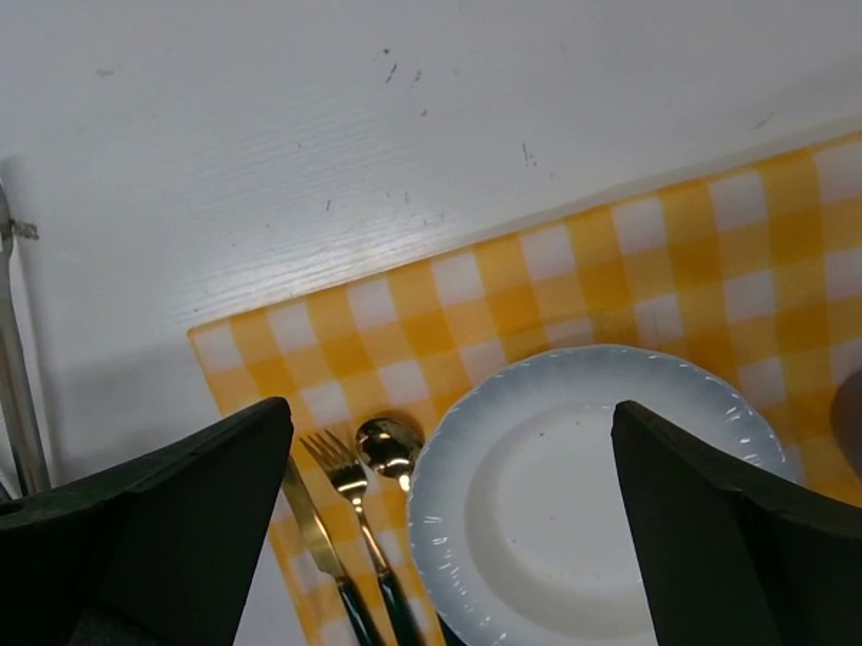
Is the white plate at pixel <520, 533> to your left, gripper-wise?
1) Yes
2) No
2) No
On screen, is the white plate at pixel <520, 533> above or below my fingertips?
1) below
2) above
1) below
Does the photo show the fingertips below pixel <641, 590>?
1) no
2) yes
1) no
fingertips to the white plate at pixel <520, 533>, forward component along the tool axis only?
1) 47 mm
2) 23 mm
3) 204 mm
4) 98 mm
1) 47 mm
